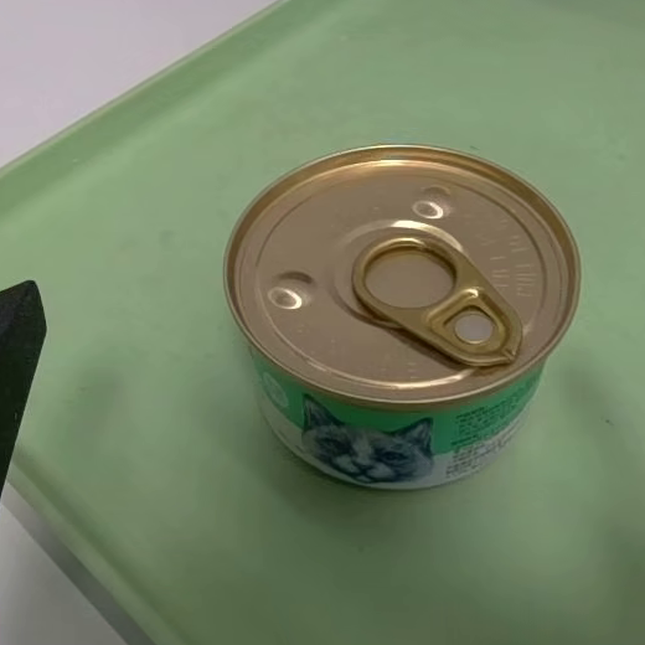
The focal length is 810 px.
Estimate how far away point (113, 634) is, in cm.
14.9
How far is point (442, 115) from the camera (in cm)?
23.3
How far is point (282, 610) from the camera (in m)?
0.15
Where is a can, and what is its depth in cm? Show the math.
Pixel: (401, 247)
Edge pixels: (309, 462), (462, 154)
Size in pixels = sqrt((462 - 309)**2 + (462 - 154)**2) = 344 px
Actual size ~ 7.0 cm
Distance from the camera = focal length * actual size / size in pixels = 810 * 7.0 / 344 = 16.5 cm
